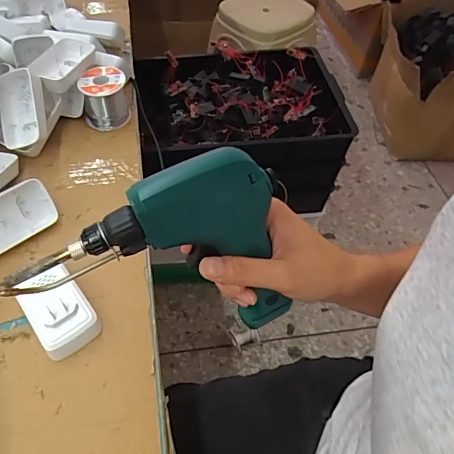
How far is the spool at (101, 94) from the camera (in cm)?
59.0
